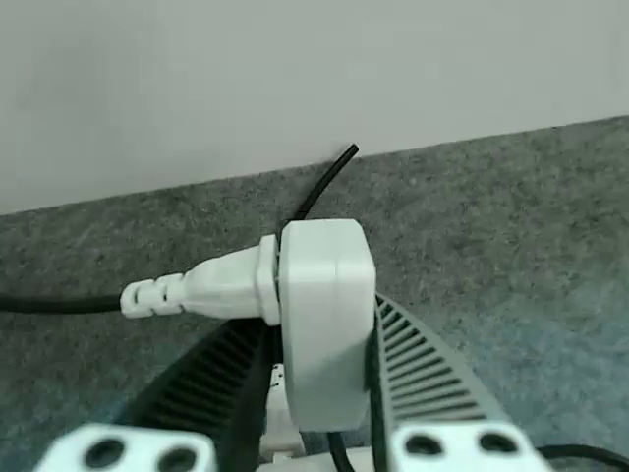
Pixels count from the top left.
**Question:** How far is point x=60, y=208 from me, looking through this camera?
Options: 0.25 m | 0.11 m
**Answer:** 0.25 m

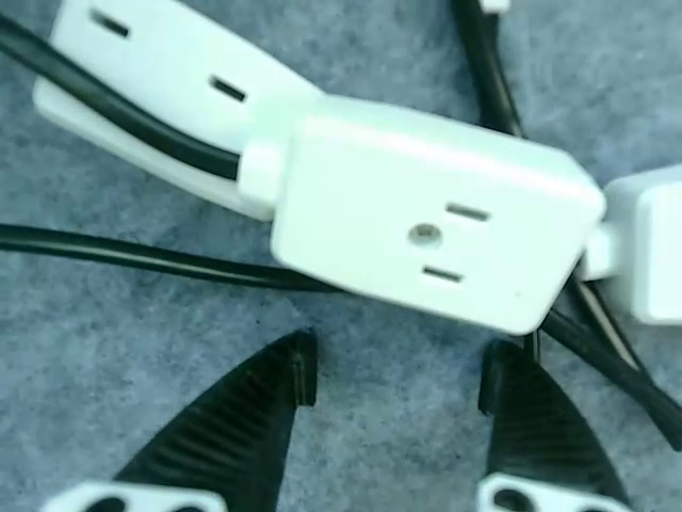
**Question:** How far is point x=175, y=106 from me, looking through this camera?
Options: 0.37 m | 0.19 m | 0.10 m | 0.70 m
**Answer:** 0.10 m

